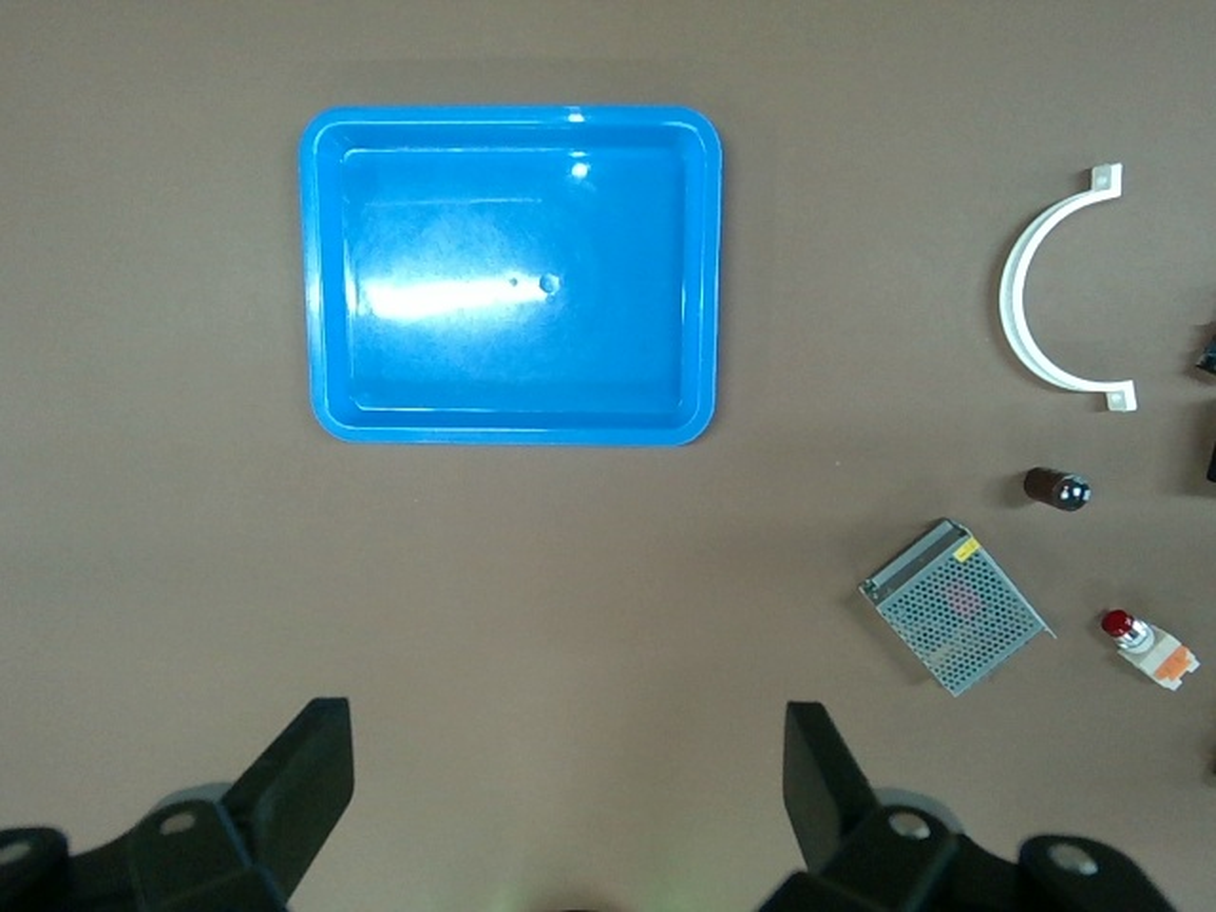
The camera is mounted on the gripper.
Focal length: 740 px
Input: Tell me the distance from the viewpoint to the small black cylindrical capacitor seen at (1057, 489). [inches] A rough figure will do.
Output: around 23 inches
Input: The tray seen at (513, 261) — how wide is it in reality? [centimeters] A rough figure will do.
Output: around 33 centimeters
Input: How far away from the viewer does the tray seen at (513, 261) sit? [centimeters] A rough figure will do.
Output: around 61 centimeters
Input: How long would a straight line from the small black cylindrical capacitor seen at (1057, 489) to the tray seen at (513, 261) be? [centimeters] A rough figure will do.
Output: around 48 centimeters
